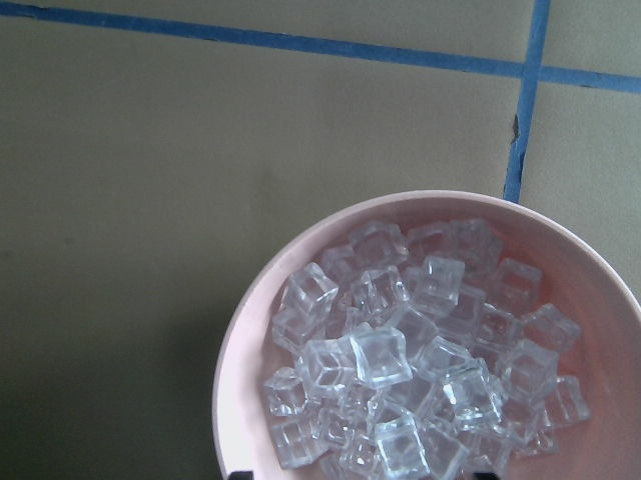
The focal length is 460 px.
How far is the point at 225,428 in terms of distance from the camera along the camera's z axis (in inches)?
8.64

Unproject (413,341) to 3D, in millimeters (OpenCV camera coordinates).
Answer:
(48, 54, 242)

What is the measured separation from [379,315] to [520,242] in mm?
82

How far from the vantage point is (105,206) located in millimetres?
320

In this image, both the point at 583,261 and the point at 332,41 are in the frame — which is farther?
the point at 332,41

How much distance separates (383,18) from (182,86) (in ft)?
0.466

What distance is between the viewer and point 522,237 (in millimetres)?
228

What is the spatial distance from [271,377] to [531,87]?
245mm

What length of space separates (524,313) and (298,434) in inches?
5.53

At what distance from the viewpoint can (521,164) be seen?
0.301m

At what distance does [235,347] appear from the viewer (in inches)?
8.79

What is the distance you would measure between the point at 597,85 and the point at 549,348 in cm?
17.5

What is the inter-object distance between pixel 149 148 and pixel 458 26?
0.222 metres

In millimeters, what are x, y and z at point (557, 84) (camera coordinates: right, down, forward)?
(152, -100, 299)

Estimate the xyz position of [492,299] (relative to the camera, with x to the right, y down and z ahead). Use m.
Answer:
(0.092, 0.033, 0.251)

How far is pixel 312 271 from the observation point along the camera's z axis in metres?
0.253

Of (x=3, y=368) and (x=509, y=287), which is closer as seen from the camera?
(x=509, y=287)

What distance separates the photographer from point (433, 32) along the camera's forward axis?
0.304 metres

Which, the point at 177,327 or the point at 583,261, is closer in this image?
the point at 583,261

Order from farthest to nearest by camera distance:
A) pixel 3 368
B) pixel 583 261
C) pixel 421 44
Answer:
pixel 3 368 → pixel 421 44 → pixel 583 261

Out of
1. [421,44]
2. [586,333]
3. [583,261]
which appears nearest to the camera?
[583,261]

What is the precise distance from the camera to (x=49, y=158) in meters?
0.322

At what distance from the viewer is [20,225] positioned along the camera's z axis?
1.063 ft
